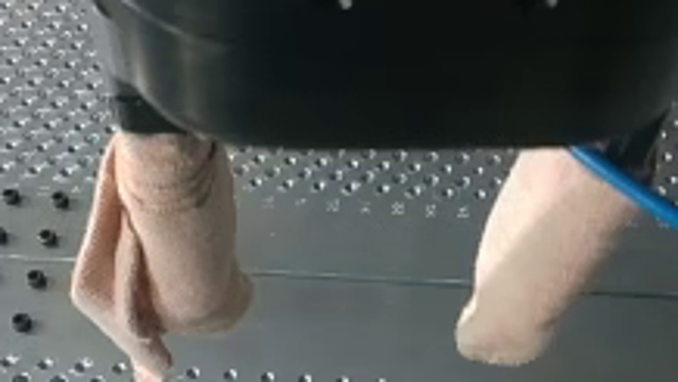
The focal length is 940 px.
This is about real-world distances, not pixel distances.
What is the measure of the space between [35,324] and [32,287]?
0.026 metres

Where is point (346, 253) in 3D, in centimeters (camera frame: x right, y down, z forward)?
(0.5, 3.7, 55.5)

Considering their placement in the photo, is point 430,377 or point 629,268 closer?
point 430,377

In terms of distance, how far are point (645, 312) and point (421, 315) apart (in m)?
0.125

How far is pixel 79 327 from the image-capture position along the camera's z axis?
0.514 meters

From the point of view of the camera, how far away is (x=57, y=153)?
0.602m

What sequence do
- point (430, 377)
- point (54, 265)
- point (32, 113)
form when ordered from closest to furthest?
1. point (430, 377)
2. point (54, 265)
3. point (32, 113)

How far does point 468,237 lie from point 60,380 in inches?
9.71

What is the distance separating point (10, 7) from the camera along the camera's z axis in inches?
27.49

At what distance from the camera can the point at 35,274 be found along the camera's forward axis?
536 millimetres

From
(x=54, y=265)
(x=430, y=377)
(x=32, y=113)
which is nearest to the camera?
(x=430, y=377)

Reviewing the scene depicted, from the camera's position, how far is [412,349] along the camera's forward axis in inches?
20.14

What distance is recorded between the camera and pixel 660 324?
1.733 feet

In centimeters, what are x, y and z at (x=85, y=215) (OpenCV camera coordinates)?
(-15.3, 1.5, 56.7)

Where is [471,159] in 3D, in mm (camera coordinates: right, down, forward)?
(84, -20, 608)

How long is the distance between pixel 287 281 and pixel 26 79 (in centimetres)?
25.0

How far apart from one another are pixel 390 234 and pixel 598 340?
0.436 feet

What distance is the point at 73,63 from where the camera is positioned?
0.659 m

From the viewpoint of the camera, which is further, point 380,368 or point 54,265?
point 54,265

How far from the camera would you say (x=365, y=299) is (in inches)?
20.97

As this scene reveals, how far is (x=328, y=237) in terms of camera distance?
1.843 ft

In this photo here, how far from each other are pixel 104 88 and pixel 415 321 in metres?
0.275

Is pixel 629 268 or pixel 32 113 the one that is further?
pixel 32 113
